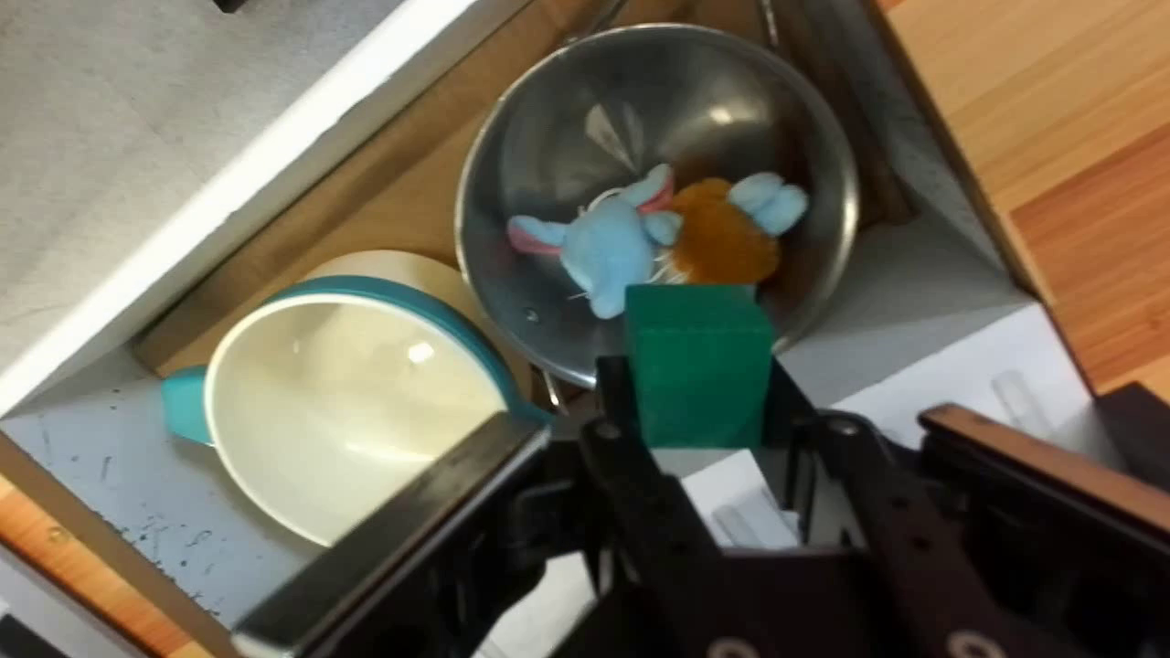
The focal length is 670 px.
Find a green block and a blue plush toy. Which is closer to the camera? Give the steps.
Green block: at (700, 339), depth ≈ 14.0 cm
Blue plush toy: at (611, 243), depth ≈ 25.6 cm
Compare the depths: 14.0 < 25.6
Closer: green block
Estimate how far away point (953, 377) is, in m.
0.191
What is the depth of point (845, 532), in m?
0.101
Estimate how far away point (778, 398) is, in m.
0.139
